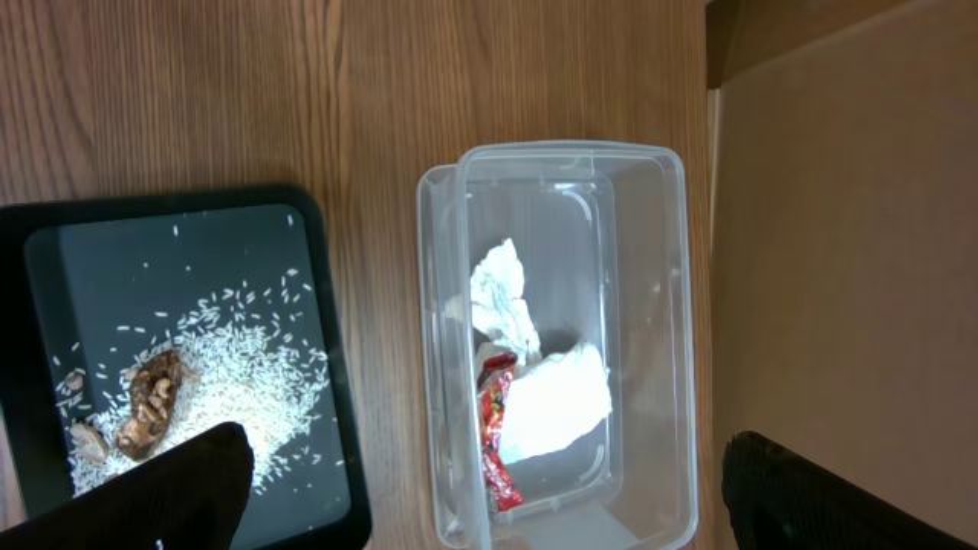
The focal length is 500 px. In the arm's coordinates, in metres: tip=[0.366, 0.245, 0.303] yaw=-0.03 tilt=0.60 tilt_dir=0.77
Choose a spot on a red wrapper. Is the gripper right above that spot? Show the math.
Red wrapper: pixel (500, 365)
Going straight down, the gripper lands at: (314, 307)
Gap right in the picture ~ 0.128 m
Gap up in the picture ~ -0.044 m
Picture right, in the arm's axes = (cos(yaw), sin(yaw)) = (cos(-0.03), sin(-0.03)) = (1.000, -0.030)
Picture up, in the arm's axes = (-sin(yaw), cos(yaw)) = (0.030, 1.000)
Move = gap right * picture right + gap up * picture up = 0.128 * (1.000, -0.030) + (-0.044) * (0.030, 1.000) = (0.127, -0.048) m
Target = tip + move = (0.366, 0.245) + (0.127, -0.048) = (0.493, 0.197) m
Length of the move = sqrt(0.127**2 + (-0.048)**2) = 0.136 m
Lined up (within 0.02 m)? 0.136 >= 0.02, so no
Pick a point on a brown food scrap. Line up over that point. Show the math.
Brown food scrap: pixel (158, 376)
Going straight down, the gripper lands at: (314, 307)
Gap right in the picture ~ -0.099 m
Gap up in the picture ~ -0.041 m
Picture right, in the arm's axes = (cos(yaw), sin(yaw)) = (cos(-0.03), sin(-0.03)) = (1.000, -0.030)
Picture up, in the arm's axes = (-sin(yaw), cos(yaw)) = (0.030, 1.000)
Move = gap right * picture right + gap up * picture up = -0.099 * (1.000, -0.030) + (-0.041) * (0.030, 1.000) = (-0.100, -0.038) m
Target = tip + move = (0.366, 0.245) + (-0.100, -0.038) = (0.266, 0.207) m
Length of the move = sqrt((-0.100)**2 + (-0.038)**2) = 0.107 m
Lined up to begin with (within 0.02 m)? 0.107 >= 0.02, so no
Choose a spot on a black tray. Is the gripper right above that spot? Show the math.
Black tray: pixel (52, 257)
Going straight down, the gripper lands at: (314, 307)
Gap right in the picture ~ -0.157 m
Gap up in the picture ~ 0.036 m
Picture right, in the arm's axes = (cos(yaw), sin(yaw)) = (cos(-0.03), sin(-0.03)) = (1.000, -0.030)
Picture up, in the arm's axes = (-sin(yaw), cos(yaw)) = (0.030, 1.000)
Move = gap right * picture right + gap up * picture up = -0.157 * (1.000, -0.030) + 0.036 * (0.030, 1.000) = (-0.156, 0.041) m
Target = tip + move = (0.366, 0.245) + (-0.156, 0.041) = (0.210, 0.286) m
Length of the move = sqrt((-0.156)**2 + 0.041**2) = 0.161 m
Lined up (within 0.02 m)? 0.161 >= 0.02, so no
